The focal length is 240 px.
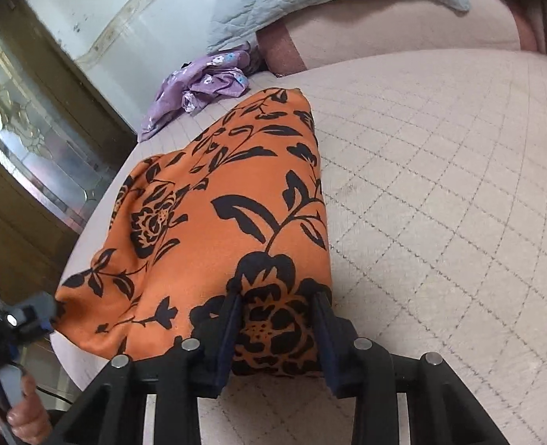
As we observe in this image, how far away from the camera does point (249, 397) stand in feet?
0.437

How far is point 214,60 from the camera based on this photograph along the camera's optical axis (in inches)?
18.58

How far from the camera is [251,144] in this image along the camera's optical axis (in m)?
0.181

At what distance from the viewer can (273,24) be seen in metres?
0.451

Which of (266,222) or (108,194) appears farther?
(108,194)

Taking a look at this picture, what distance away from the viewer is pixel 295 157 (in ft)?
0.552

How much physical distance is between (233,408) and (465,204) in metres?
0.227

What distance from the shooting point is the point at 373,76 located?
13.29 inches

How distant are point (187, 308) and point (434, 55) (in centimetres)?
57.5

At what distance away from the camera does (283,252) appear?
4.81 inches

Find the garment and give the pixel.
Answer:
[229, 209]

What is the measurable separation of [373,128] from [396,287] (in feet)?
0.595

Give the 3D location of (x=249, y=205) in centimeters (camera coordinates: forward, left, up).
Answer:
(13.8, 1.4, 1.0)

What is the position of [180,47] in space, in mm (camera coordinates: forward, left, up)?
(767, 385, 731)

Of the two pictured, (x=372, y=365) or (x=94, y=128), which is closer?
(x=372, y=365)

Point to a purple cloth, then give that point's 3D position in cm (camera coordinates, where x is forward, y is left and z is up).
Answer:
(201, 87), at (50.3, 17.1, 32.6)

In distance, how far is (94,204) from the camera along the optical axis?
0.895m

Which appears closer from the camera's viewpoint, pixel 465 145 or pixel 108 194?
pixel 465 145

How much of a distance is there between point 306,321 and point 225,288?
4.3cm
